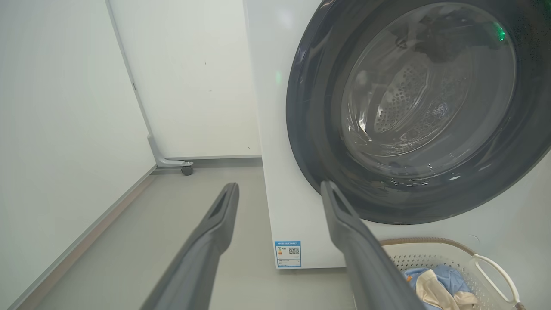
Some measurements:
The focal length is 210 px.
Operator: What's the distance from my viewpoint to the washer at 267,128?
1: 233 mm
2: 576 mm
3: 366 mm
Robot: 3: 366 mm
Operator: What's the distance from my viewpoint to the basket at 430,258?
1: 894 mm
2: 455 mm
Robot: 2: 455 mm
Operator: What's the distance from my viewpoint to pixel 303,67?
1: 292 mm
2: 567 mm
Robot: 1: 292 mm
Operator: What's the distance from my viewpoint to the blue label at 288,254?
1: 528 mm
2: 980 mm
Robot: 1: 528 mm
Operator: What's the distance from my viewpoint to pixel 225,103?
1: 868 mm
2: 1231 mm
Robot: 1: 868 mm
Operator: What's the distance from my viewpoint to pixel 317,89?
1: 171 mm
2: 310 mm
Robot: 2: 310 mm
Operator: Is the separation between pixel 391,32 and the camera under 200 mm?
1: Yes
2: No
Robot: 2: No
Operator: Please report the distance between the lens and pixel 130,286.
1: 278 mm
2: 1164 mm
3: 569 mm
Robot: 3: 569 mm
